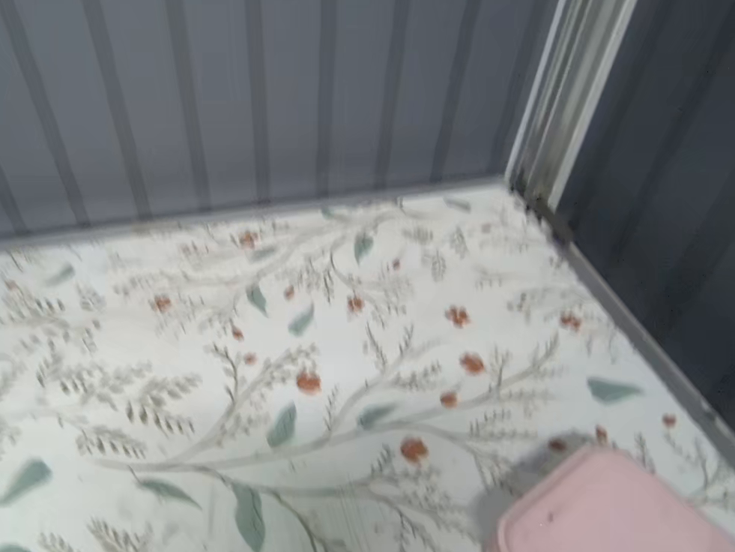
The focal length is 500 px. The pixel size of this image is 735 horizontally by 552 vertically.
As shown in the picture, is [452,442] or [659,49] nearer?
[452,442]

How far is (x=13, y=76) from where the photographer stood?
1.110 feet

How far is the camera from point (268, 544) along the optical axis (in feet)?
0.807

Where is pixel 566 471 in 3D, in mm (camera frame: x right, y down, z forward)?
(99, 94, 272)

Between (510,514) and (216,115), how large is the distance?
33.3 centimetres

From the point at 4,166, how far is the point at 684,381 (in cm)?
51.4

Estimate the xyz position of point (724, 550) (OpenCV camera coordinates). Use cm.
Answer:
(15.7, 11.6, 24.9)

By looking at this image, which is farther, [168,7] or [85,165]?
[85,165]

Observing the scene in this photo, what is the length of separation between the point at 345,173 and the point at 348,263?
0.097 m

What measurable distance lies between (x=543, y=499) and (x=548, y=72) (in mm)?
337

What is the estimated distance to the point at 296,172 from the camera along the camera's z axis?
0.452 meters

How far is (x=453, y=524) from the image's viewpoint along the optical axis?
268mm

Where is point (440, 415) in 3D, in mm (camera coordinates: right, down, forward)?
(42, 80, 316)

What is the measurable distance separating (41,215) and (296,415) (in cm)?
28.9

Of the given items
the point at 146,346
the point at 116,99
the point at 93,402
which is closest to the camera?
the point at 93,402

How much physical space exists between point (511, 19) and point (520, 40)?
1.9 centimetres

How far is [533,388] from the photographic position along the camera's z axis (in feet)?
1.116

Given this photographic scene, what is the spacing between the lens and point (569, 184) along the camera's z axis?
45.9 cm

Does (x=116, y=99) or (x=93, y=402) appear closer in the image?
(x=93, y=402)

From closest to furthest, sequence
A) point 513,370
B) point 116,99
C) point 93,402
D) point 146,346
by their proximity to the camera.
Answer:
1. point 93,402
2. point 146,346
3. point 513,370
4. point 116,99

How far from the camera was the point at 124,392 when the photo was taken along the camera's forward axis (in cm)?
29.8

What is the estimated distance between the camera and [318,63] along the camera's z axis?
1.336ft

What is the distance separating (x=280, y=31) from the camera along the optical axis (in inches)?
15.17
